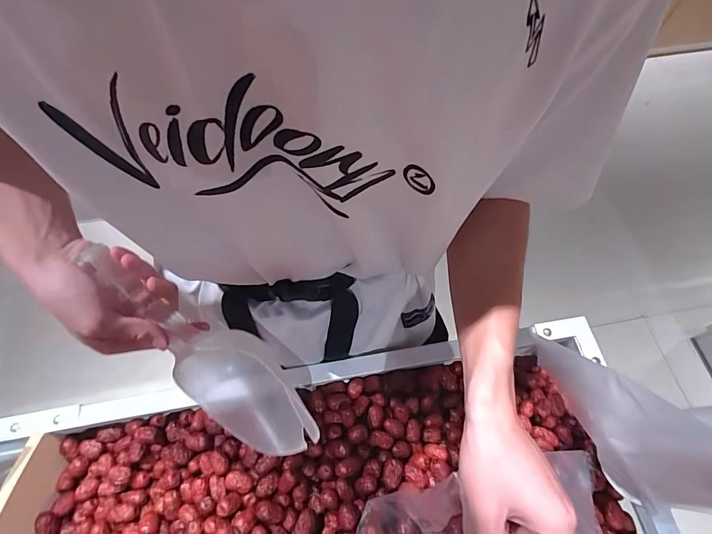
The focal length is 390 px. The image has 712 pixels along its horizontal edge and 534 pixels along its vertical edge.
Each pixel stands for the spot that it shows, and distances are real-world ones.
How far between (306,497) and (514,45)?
0.502 metres

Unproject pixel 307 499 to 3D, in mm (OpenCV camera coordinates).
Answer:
(-60, 285, 477)

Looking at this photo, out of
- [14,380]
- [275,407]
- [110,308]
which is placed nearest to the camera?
[110,308]

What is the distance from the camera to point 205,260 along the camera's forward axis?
0.311m

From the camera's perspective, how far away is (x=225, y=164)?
22.3cm

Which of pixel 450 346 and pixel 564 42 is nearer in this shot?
pixel 564 42

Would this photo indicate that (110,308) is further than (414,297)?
No

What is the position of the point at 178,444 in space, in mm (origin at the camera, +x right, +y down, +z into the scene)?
(-225, 225, 493)

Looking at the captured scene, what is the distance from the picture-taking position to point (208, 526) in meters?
0.434

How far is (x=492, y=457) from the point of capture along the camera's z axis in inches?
10.97

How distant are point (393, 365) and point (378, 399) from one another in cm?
5.0

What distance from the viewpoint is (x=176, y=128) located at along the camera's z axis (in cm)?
20.3

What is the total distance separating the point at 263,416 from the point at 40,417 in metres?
0.324

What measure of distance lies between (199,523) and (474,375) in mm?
359

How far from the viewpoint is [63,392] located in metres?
1.535

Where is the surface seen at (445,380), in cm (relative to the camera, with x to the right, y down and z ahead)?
(13.2, 16.9, 57.6)

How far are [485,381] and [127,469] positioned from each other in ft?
1.520

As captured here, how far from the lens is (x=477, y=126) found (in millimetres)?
235

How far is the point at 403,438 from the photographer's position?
0.506 metres

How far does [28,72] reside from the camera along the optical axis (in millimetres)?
183

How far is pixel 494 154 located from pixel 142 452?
1.786 ft

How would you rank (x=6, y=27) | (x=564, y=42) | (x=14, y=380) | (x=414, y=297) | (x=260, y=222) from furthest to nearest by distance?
(x=14, y=380)
(x=414, y=297)
(x=260, y=222)
(x=564, y=42)
(x=6, y=27)
